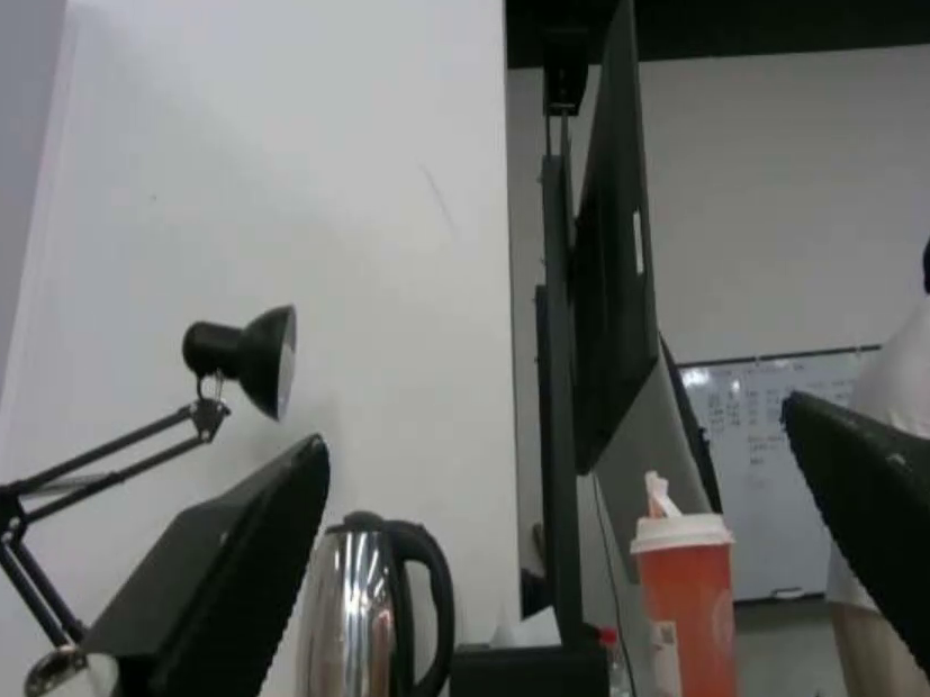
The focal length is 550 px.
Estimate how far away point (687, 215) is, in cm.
301.6
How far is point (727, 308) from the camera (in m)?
2.894
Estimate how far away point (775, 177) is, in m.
3.060
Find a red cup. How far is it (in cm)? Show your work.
Location: (682, 552)
Opposite edges: (651, 643), (732, 640)
Size in the image = √((732 - 651)² + (643 - 640)²) = 81 px
Physical size ≈ 6.4 cm
Distance = focal length · physical size / size in the image = 550 · 6.4 / 81 = 43.5 cm
